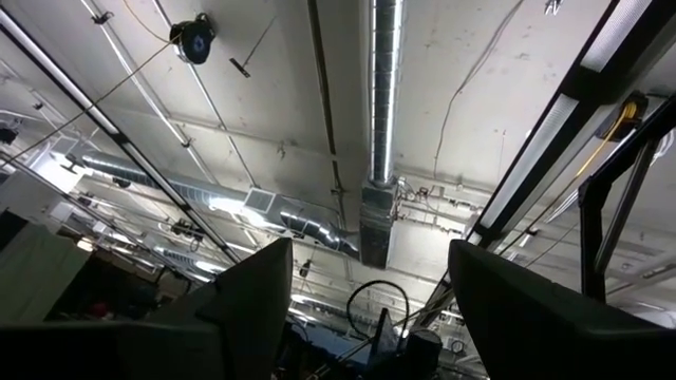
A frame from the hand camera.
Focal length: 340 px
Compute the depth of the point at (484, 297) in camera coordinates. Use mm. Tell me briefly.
The point at (484, 297) sits 83 mm from the camera.
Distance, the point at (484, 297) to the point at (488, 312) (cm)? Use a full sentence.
The segment joining the point at (484, 297) and the point at (488, 312) has a length of 0.4 cm.
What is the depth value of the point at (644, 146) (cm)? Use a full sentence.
Seen from the camera, the point at (644, 146) lies at a depth of 67.7 cm.
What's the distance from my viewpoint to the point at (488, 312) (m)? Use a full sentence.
In this image, the depth of the point at (488, 312) is roughly 0.082 m.
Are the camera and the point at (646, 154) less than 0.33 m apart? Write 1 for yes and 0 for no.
0
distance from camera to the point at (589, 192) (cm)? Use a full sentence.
In this image, the depth of the point at (589, 192) is roughly 82.3 cm.
